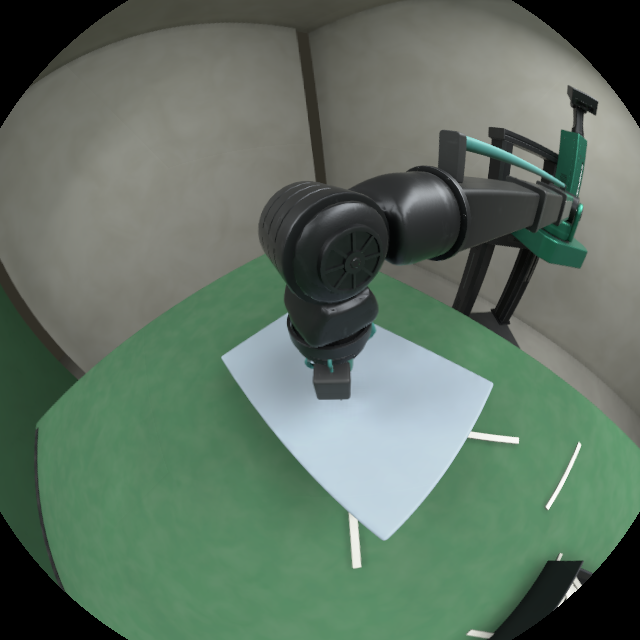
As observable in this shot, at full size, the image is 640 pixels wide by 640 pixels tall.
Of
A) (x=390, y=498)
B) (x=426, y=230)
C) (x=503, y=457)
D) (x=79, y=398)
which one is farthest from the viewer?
(x=79, y=398)

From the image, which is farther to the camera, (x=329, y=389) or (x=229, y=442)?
(x=229, y=442)

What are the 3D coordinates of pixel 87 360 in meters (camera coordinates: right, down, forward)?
(-2.078, 0.362, 1.211)

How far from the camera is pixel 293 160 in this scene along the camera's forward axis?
1.780 meters

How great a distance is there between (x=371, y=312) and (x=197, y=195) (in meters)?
1.878

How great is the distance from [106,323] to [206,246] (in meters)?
1.124

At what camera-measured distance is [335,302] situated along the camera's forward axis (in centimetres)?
13.6

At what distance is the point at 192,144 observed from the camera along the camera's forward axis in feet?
3.712

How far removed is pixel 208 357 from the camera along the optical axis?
46.6 centimetres

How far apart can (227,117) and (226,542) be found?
2248 millimetres

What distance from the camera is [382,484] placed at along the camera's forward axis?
167 millimetres

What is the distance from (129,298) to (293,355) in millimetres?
1857

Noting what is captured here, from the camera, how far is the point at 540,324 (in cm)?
121.7

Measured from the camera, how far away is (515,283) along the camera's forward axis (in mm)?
906

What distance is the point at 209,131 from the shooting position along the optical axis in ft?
3.771

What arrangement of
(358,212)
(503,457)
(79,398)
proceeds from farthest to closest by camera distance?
(79,398) → (503,457) → (358,212)

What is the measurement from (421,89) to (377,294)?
177.4 centimetres

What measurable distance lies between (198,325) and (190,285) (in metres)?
1.491

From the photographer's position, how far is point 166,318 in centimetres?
58.9

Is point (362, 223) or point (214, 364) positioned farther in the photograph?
point (214, 364)

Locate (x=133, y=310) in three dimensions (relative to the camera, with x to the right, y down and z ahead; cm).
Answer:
(-157.2, -8.0, 143.9)

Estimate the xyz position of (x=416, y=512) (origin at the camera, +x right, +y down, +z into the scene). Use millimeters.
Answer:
(139, 277, 218)

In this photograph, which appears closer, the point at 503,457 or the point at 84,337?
the point at 503,457
